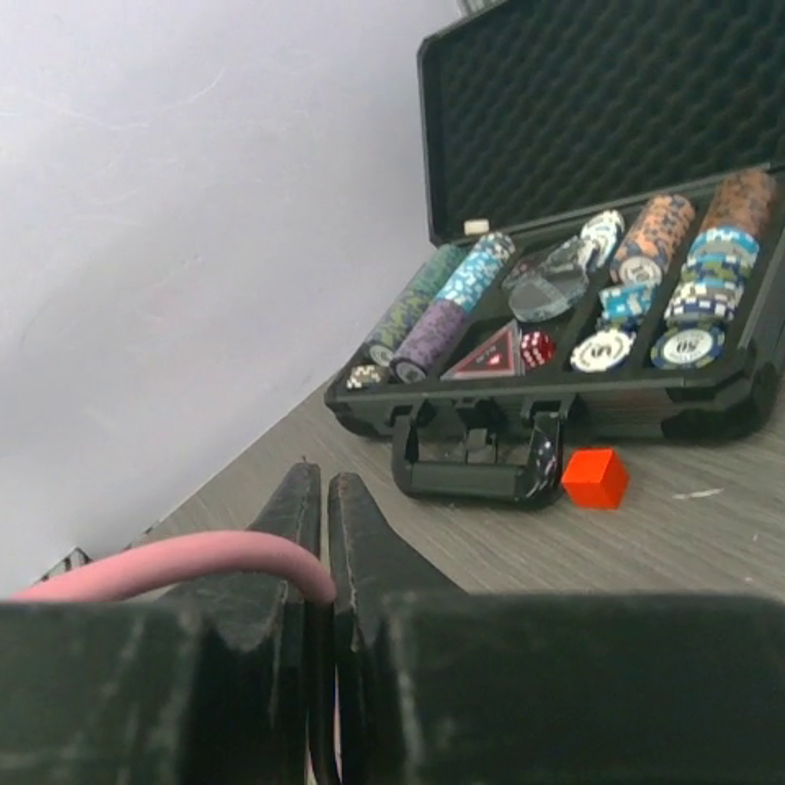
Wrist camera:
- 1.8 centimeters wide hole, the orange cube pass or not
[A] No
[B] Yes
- [A]
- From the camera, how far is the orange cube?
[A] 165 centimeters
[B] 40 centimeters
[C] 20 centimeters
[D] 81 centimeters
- [B]
